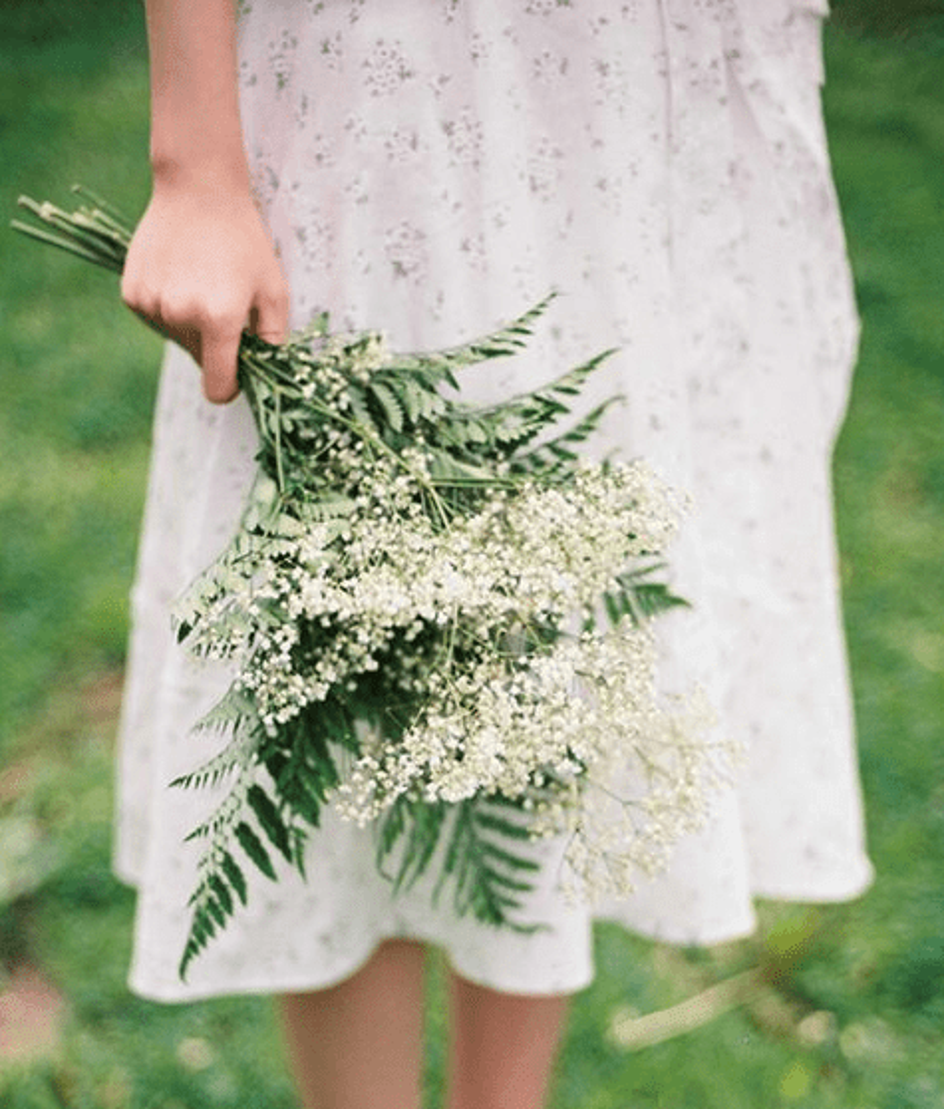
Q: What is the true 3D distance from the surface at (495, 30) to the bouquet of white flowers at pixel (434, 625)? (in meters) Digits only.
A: 0.37
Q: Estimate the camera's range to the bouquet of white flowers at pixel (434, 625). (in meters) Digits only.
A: 1.47
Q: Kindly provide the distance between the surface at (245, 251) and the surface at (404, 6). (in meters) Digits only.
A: 0.18
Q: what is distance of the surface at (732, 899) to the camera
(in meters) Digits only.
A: 1.67
